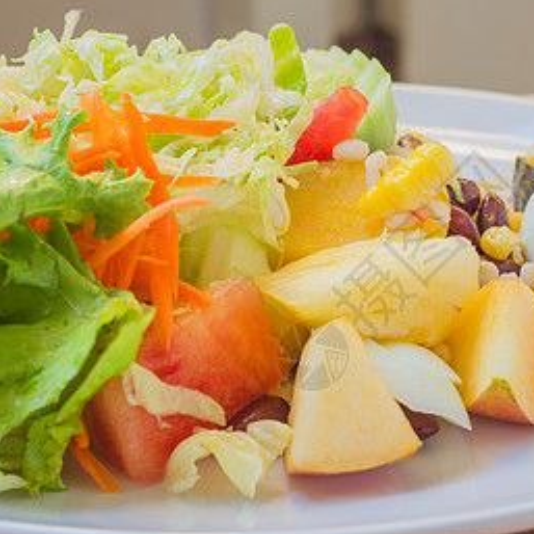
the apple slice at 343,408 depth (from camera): 39.1 centimetres.
